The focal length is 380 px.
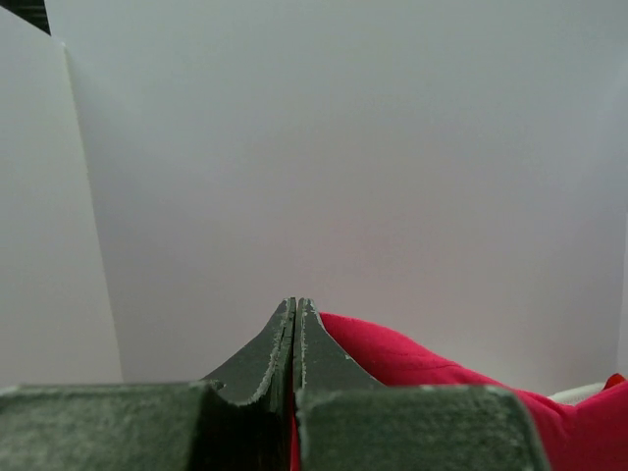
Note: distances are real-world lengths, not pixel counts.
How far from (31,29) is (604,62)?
3.589ft

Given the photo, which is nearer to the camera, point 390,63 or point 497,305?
point 390,63

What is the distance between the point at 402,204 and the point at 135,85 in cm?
56.3

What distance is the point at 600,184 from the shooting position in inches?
34.92

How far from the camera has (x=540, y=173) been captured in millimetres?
854

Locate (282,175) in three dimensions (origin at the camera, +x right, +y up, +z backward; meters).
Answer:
(-0.076, 0.126, -0.761)

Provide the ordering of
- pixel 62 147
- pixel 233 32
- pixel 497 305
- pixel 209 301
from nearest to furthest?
pixel 62 147, pixel 233 32, pixel 209 301, pixel 497 305

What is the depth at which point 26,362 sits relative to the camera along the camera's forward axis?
1.594ft

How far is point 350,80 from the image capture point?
0.75m

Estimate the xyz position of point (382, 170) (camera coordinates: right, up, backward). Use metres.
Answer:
(0.128, 0.142, -0.792)

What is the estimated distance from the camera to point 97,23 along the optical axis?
2.162ft

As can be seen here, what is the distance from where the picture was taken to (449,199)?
0.83 m

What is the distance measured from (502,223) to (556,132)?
9.12 inches

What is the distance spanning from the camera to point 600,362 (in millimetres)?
983

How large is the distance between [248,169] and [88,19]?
370mm

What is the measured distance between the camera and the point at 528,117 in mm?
825

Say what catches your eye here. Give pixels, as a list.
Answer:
- cloth [412,368]

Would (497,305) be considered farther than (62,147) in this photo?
Yes
